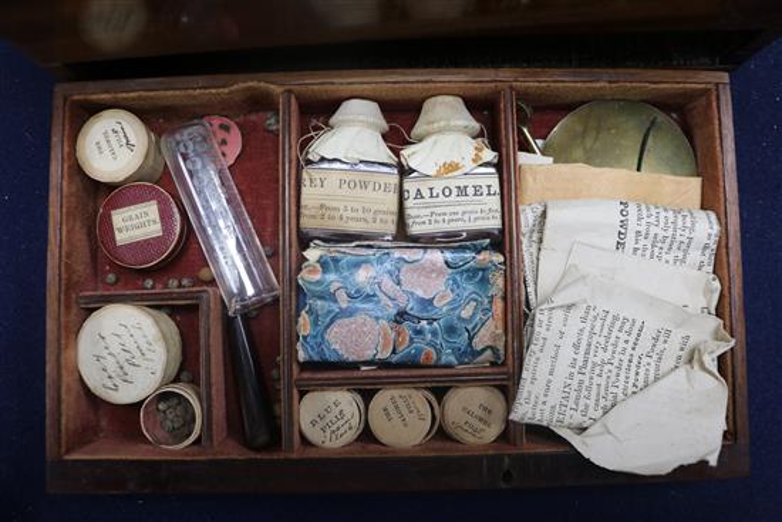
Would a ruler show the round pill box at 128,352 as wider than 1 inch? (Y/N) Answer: Y.
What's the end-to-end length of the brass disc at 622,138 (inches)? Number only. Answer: 2.1
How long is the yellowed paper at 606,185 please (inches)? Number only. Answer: 2.6
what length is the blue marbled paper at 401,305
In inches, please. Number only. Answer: 2.9
